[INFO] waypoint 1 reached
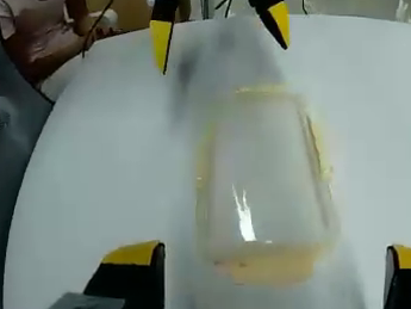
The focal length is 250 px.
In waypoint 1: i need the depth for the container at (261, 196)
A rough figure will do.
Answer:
21cm.
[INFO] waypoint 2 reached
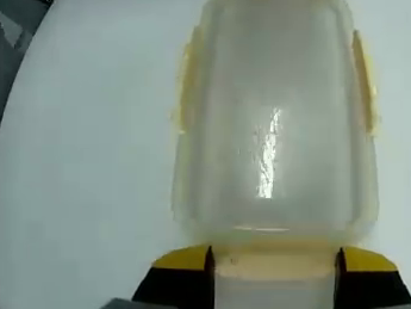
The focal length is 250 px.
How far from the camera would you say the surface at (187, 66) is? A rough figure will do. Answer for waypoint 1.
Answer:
34cm.
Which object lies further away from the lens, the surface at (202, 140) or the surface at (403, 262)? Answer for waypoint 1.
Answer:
The surface at (202, 140).
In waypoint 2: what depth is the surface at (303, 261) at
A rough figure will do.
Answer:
11cm.
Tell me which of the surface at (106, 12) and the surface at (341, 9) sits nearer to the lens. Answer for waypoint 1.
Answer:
The surface at (106, 12).
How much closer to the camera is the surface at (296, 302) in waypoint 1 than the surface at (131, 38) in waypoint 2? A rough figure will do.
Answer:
4cm.
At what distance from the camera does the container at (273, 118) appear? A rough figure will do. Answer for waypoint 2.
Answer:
13cm.
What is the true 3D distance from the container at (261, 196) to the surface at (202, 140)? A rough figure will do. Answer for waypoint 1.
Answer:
9cm.
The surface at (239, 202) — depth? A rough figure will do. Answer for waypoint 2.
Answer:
13cm.
